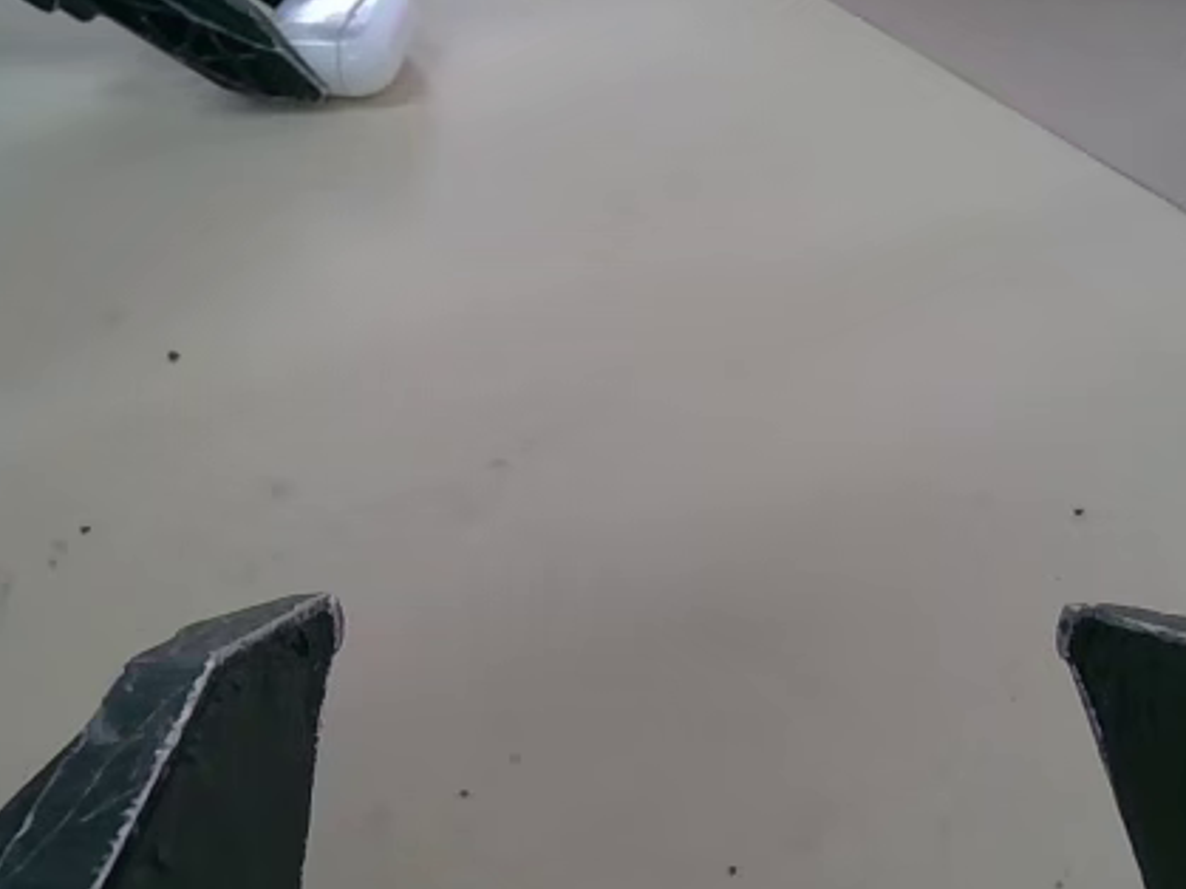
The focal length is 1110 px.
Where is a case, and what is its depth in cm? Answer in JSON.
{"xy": [343, 35], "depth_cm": 33.5}
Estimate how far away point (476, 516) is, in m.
0.228
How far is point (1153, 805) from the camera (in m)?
0.088
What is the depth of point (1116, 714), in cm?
9.4
